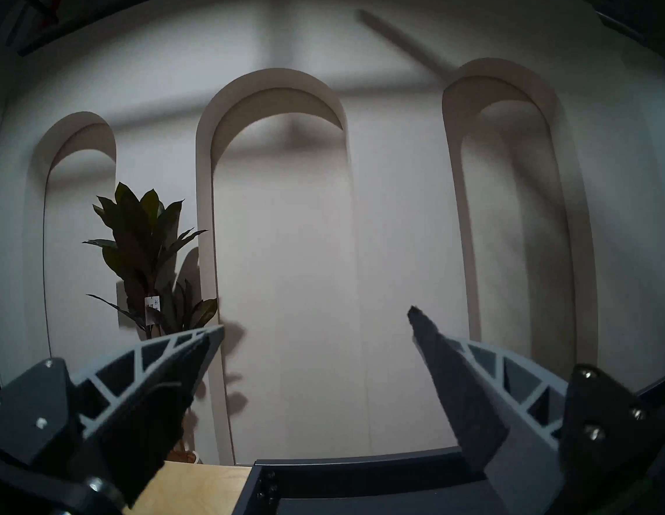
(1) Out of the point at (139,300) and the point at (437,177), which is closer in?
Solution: the point at (139,300)
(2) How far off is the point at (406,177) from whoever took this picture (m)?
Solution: roughly 1.38 m
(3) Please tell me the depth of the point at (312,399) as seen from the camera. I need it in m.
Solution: roughly 1.52 m
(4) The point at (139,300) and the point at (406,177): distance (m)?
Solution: roughly 1.35 m
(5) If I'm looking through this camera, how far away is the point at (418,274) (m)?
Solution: roughly 1.35 m
